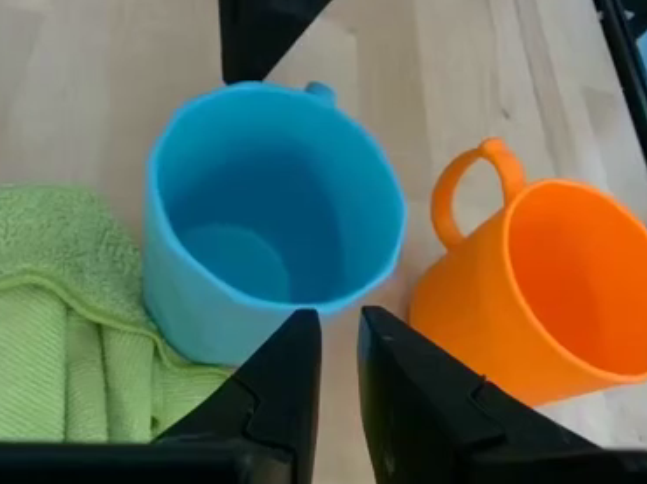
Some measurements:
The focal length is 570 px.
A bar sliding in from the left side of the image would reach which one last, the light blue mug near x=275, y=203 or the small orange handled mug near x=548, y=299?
the small orange handled mug
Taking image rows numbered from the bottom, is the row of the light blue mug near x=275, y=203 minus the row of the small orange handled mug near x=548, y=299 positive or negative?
positive
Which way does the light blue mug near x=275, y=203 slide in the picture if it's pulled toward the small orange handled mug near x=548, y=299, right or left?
right
